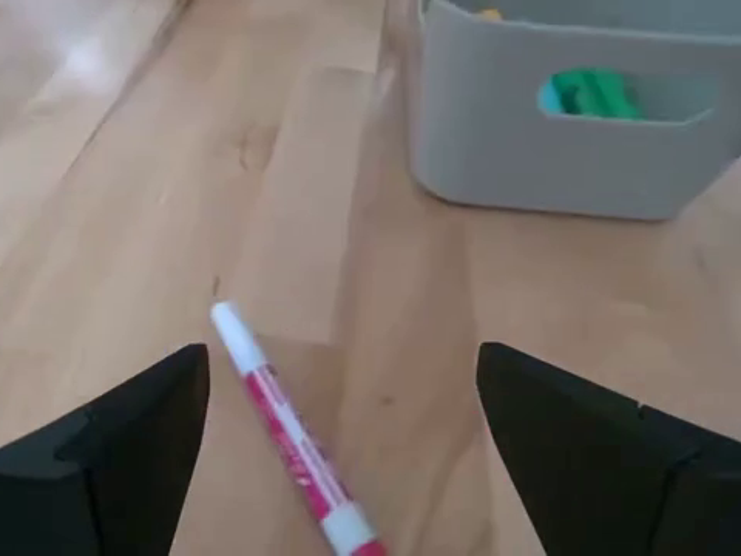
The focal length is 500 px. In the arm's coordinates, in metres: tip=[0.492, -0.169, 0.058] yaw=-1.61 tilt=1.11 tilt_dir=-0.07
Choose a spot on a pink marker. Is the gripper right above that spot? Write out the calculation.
Pink marker: pixel (335, 510)
Where the gripper would land: (331, 461)
Offset right in the picture ≈ 0.002 m
Offset up in the picture ≈ -0.014 m
Picture right, in the arm's axes = (cos(yaw), sin(yaw)) = (cos(-1.61), sin(-1.61)) = (-0.039, -0.999)
Picture up, in the arm's axes = (-sin(yaw), cos(yaw)) = (0.999, -0.039)
Move = offset right × picture right + offset up × picture up = 0.002 × (-0.039, -0.999) + (-0.014) × (0.999, -0.039) = (-0.014, -0.001) m
Target = tip + move = (0.492, -0.169) + (-0.014, -0.001) = (0.478, -0.170) m
Length of the move = √((-0.014)² + (-0.001)²) = 0.014 m
Lined up (within 0.02 m)? 0.014 < 0.02, so yes
